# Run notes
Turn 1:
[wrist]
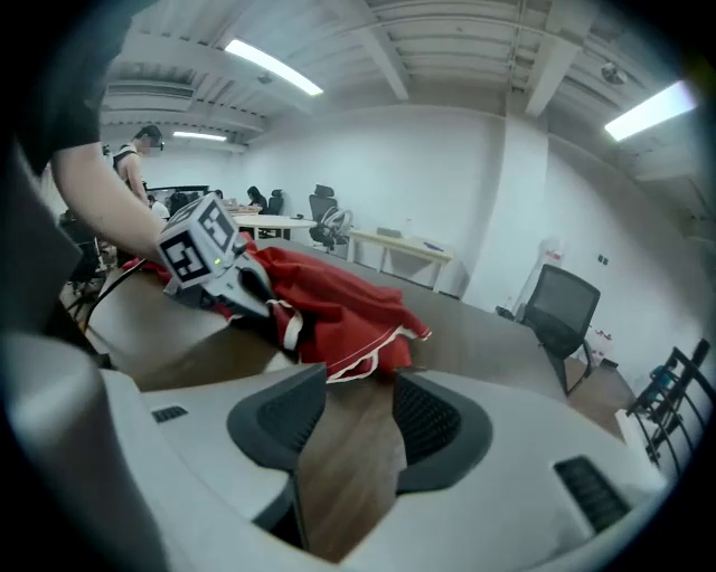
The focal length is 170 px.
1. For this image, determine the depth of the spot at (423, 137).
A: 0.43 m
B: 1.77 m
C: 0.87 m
B
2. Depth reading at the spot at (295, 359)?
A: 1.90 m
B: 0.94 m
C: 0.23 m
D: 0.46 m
C
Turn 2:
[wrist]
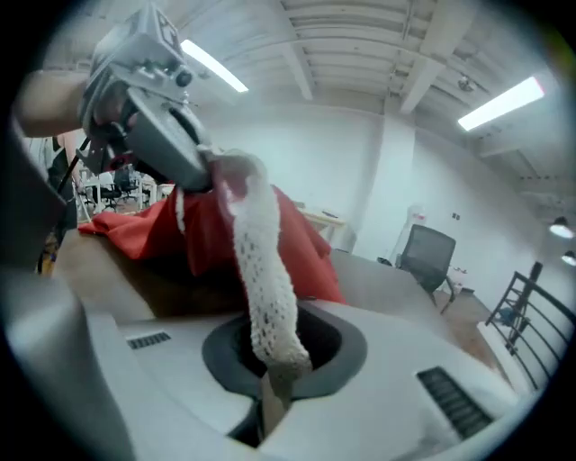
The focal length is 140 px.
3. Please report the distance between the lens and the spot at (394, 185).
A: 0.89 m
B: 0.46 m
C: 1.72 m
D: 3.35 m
C
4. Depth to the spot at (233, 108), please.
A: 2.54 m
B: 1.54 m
A
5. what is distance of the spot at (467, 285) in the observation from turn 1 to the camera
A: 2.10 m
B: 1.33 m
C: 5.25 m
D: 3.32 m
A
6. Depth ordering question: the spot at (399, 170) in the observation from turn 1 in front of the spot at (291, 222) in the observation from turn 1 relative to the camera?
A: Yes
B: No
B
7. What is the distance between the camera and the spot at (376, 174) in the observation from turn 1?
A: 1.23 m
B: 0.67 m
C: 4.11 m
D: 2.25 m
D
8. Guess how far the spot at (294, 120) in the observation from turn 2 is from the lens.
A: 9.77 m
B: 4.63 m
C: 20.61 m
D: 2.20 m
D
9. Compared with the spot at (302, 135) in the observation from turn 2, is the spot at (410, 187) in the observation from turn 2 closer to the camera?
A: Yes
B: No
A
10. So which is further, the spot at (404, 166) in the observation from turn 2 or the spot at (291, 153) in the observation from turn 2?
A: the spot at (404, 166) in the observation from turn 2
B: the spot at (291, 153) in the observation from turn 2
B
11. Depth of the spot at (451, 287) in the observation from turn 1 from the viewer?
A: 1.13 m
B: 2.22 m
B
